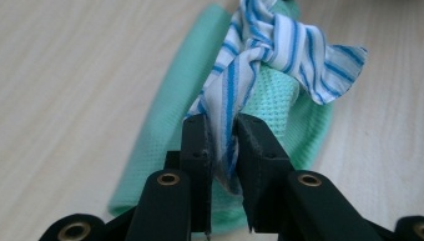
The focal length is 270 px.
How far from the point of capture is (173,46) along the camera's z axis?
22.3 cm

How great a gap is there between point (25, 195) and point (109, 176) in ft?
0.184

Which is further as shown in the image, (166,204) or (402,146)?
(402,146)

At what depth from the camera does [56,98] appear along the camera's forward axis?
20.3 cm

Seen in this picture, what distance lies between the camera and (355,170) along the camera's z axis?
6.76 inches

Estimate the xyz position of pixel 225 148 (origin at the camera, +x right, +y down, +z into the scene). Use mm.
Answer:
(5, 10, 99)

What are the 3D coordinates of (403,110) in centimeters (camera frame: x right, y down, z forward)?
(13.0, -0.7, 18.9)

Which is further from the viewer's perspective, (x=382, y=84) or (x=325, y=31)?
(x=325, y=31)

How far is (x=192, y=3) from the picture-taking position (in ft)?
0.809

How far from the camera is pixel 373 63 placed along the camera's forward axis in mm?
208

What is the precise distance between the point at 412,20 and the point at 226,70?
20.5cm

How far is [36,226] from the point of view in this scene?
0.161 metres

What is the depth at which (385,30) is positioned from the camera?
222 mm

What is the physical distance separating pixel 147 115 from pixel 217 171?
0.350ft

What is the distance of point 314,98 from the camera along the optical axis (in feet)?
0.437

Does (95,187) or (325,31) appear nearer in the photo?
(95,187)

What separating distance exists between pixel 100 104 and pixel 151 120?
44 mm
